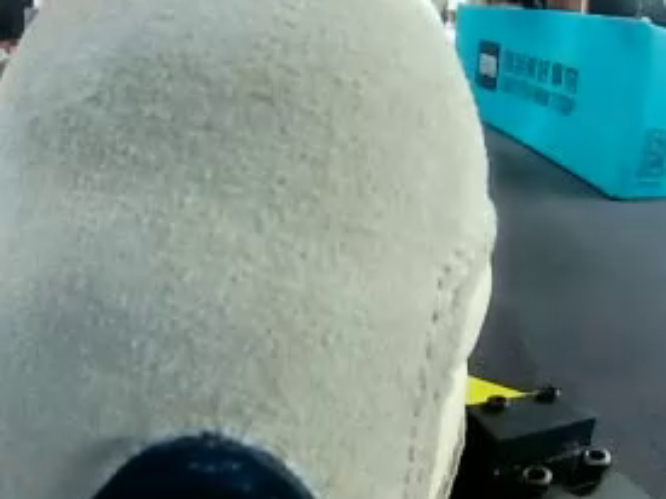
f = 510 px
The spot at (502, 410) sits 87 millimeters from the camera.
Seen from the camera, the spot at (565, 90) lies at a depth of 423 millimeters.
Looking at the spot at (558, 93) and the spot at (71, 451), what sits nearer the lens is the spot at (71, 451).
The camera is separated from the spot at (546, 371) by 185 millimeters.
